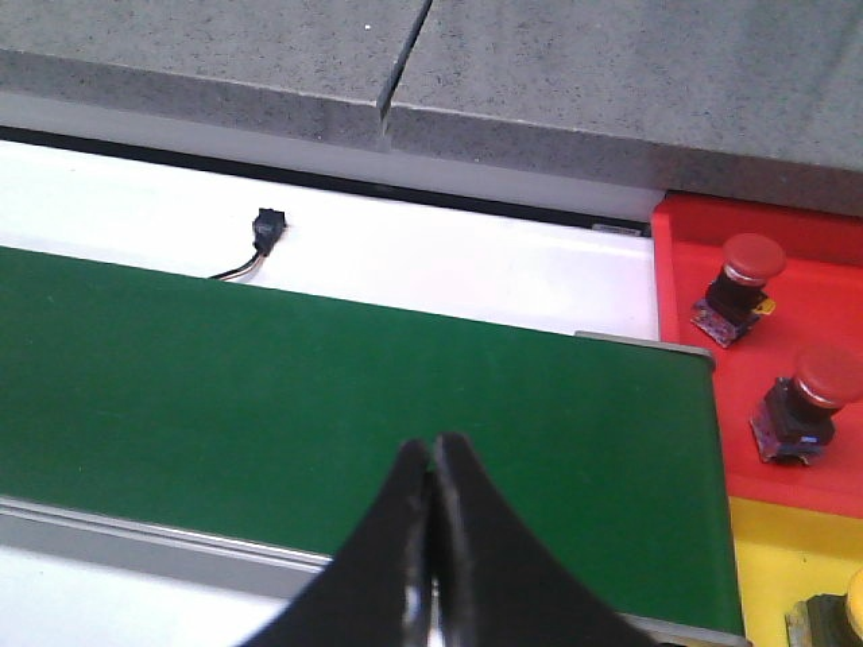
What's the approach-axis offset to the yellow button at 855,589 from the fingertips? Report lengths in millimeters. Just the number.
130

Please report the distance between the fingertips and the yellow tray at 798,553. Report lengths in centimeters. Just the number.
34.2

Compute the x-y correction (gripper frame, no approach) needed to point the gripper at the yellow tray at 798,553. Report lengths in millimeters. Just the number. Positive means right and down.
(201, 187)

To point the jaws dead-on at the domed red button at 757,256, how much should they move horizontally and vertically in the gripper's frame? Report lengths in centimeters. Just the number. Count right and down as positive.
(19.9, 4.5)

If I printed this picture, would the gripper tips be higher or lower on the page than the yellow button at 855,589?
Higher.

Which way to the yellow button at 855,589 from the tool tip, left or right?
right

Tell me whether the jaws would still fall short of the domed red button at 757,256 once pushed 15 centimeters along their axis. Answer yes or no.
Yes.

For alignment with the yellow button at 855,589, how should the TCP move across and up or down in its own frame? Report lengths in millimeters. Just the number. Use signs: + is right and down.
(180, 143)

